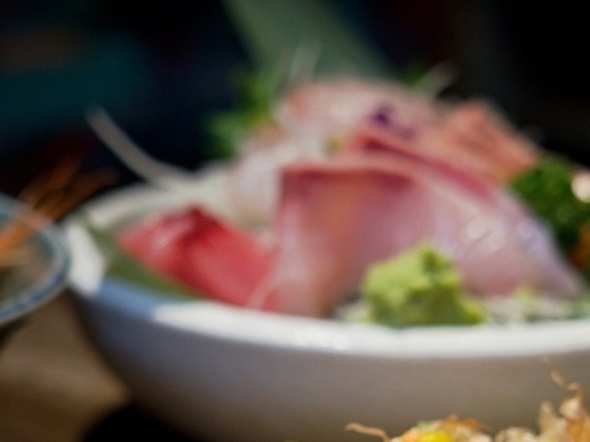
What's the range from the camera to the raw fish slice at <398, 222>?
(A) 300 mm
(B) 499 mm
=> B
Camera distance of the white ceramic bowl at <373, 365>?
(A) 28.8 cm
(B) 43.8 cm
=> B
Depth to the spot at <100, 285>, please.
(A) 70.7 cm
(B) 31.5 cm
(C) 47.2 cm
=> C
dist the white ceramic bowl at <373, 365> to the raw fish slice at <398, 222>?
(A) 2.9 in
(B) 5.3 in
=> A
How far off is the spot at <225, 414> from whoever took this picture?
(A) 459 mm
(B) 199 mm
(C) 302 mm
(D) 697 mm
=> A
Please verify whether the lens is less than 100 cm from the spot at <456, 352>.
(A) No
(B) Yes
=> B
